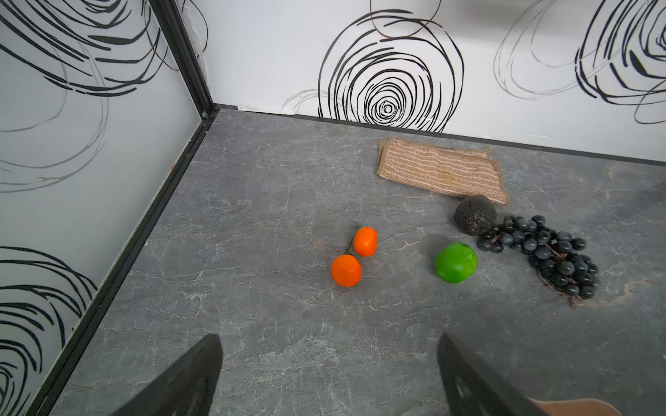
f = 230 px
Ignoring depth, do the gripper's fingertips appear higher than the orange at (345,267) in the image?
No.

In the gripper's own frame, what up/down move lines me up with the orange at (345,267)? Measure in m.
The gripper's vertical error to the orange at (345,267), expressed in its own frame, is 0.121 m down.

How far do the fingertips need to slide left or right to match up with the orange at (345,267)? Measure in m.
The arm's lateral step to align the jaws with the orange at (345,267) is 0.023 m to the right.

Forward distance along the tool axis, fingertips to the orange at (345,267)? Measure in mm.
The fingertips would come level with the orange at (345,267) after a forward move of 193 mm.

